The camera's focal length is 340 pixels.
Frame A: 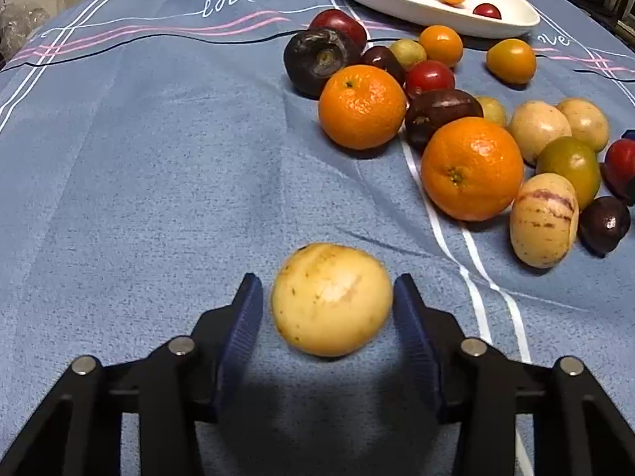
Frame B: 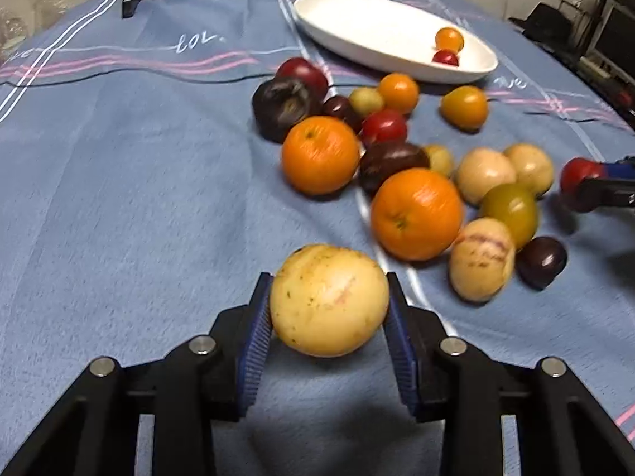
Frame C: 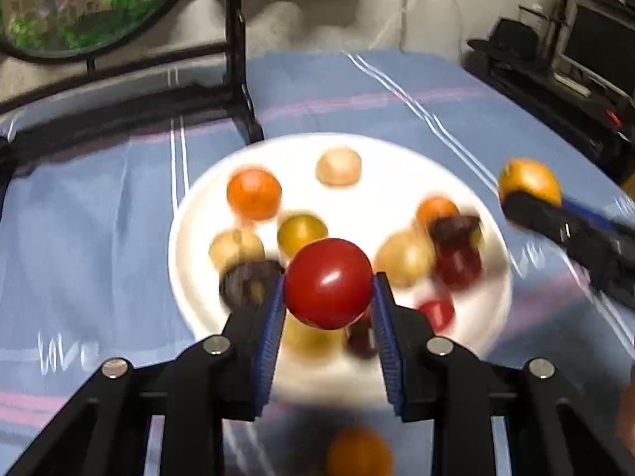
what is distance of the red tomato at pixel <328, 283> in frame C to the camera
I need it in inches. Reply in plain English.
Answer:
The depth of the red tomato at pixel <328, 283> in frame C is 4.3 in.
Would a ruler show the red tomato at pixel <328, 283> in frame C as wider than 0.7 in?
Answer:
Yes
